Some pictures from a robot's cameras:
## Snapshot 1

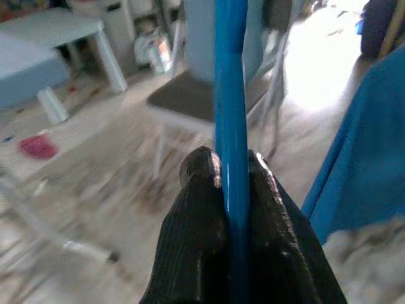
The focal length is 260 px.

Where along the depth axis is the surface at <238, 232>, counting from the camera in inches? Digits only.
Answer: 2.5
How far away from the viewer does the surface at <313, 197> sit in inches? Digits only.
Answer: 25.7
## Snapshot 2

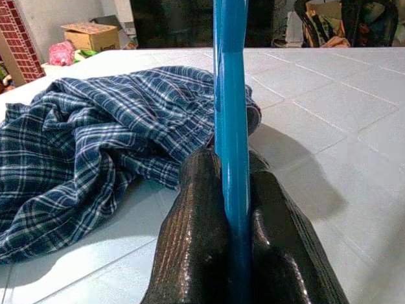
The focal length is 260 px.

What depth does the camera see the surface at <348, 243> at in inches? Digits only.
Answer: 7.3
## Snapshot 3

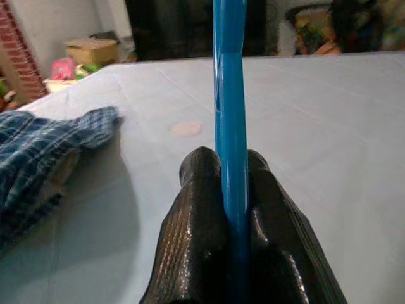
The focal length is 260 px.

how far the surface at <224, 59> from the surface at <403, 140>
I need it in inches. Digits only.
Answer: 12.4
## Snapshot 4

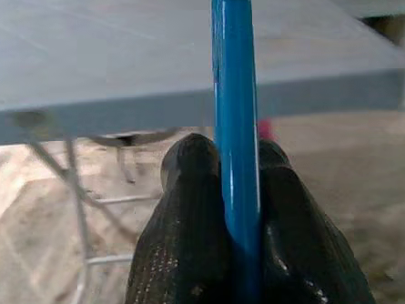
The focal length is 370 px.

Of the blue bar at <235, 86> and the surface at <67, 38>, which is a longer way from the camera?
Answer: surface at <67, 38>
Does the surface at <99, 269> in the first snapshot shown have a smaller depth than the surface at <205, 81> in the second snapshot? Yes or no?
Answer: No
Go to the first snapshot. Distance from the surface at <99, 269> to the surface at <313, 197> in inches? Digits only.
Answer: 29.1
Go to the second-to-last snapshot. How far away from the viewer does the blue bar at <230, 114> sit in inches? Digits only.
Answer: 2.9
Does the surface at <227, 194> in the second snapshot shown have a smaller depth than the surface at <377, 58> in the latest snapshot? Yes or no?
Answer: Yes
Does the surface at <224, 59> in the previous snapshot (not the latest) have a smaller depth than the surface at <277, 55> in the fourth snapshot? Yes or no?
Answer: Yes
